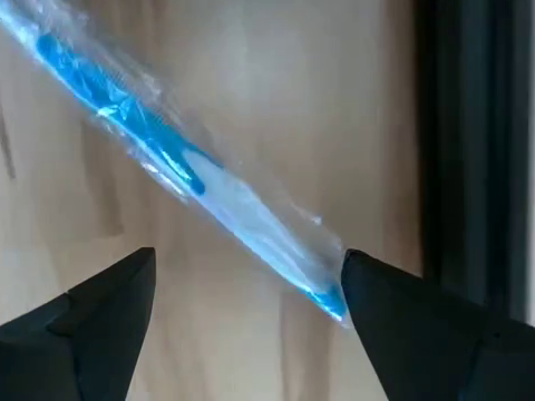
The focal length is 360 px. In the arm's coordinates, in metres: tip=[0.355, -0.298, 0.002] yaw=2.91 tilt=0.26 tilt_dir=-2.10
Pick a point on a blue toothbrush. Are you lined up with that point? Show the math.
Blue toothbrush: pixel (329, 295)
Going straight down, the gripper lands at: (247, 257)
Offset right in the image: about 0.027 m
Offset up in the image: about -0.013 m
Image right, in the arm's axes = (cos(yaw), sin(yaw)) = (cos(2.91), sin(2.91)) = (-0.973, 0.230)
Image up, in the arm's axes = (-sin(yaw), cos(yaw)) = (-0.230, -0.973)
Move = offset right * image right + offset up * image up = 0.027 * (-0.973, 0.230) + (-0.013) * (-0.230, -0.973) = (-0.023, 0.019) m
New position = tip + move = (0.355, -0.298) + (-0.023, 0.019) = (0.332, -0.279) m
Distance to move = sqrt((-0.023)^2 + 0.019^2) = 0.030 m
Lined up (within 0.02 m)? 0.030 >= 0.02, so no
